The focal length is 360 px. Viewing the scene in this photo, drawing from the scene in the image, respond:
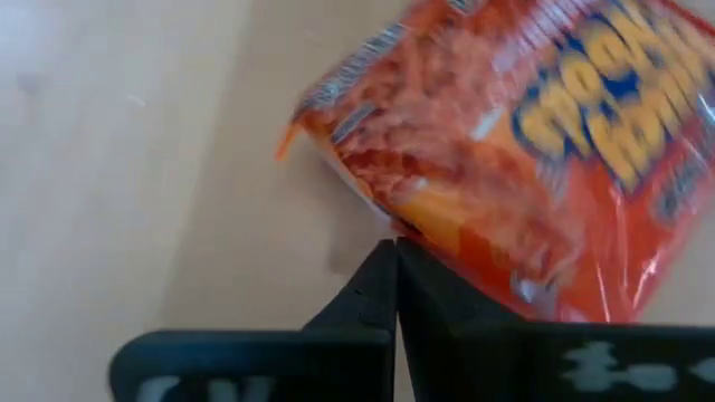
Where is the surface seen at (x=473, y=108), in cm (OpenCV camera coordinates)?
(3.3, -2.6, 10.3)

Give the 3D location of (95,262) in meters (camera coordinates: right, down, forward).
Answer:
(-0.075, 0.018, 0.103)

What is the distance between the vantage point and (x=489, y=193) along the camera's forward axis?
0.324ft

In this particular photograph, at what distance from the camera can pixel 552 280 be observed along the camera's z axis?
0.096m

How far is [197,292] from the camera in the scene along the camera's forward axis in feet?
0.341

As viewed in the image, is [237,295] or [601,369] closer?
[601,369]

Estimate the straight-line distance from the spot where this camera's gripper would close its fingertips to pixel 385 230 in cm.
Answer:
1.1

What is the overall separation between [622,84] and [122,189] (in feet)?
0.512

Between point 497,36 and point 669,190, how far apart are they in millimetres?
68

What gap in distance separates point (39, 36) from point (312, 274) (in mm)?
125

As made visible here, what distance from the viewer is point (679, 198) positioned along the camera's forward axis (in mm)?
105

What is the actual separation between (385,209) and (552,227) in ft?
0.149

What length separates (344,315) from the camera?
0.063 meters

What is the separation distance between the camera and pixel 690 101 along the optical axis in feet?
0.365

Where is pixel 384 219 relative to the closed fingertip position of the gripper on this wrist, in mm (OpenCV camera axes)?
(-1, -13, 7)

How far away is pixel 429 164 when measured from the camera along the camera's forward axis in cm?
9.9

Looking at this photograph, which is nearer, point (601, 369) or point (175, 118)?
point (601, 369)

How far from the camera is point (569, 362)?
0.036 meters

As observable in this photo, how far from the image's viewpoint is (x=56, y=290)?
100 mm

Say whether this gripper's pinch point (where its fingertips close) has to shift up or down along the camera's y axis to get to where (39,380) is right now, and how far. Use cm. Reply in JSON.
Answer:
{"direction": "down", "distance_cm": 2.8}

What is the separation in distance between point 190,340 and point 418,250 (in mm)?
69

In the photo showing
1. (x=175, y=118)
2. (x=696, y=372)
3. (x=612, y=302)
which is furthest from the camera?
(x=175, y=118)

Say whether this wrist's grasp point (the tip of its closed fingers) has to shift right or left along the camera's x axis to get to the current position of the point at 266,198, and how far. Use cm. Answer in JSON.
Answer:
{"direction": "left", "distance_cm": 3.9}

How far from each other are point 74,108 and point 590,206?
0.530 ft

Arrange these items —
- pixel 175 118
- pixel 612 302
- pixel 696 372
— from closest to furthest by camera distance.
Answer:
pixel 696 372, pixel 612 302, pixel 175 118

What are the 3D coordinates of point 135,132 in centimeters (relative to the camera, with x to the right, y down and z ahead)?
(-7.1, -2.3, 11.7)
